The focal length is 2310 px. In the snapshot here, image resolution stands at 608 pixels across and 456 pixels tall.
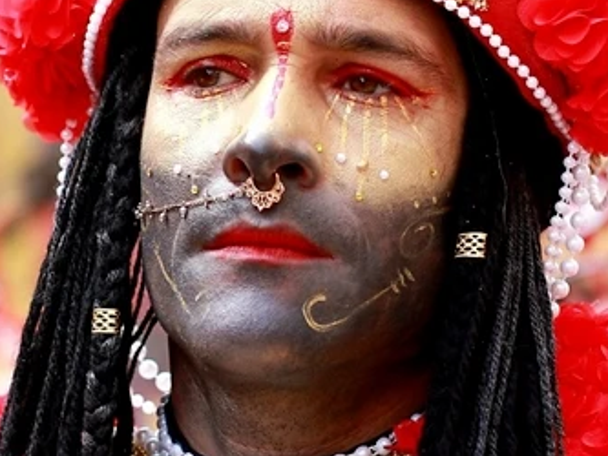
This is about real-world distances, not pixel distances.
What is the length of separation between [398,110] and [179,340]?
1.28 feet

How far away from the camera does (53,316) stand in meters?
3.01

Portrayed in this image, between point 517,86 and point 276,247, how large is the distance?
1.33 ft

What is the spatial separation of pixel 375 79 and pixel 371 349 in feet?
1.09

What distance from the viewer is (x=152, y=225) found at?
2.87 meters

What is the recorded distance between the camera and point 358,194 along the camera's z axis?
2.79 meters

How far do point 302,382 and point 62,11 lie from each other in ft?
2.04

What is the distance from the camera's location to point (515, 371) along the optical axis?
2865 millimetres

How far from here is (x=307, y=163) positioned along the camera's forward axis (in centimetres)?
276

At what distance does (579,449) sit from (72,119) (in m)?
0.87

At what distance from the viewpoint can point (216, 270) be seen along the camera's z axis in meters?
2.79

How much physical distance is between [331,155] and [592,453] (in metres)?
0.49

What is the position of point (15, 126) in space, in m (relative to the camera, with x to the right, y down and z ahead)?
(-1.89, -0.66, 15.08)

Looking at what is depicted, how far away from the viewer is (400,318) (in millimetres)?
2838

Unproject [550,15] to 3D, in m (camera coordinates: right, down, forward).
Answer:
(0.31, -0.26, 2.86)

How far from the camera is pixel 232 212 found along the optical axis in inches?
109

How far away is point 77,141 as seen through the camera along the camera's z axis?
316cm

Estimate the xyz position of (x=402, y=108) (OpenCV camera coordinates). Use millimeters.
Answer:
(122, -148, 2850)
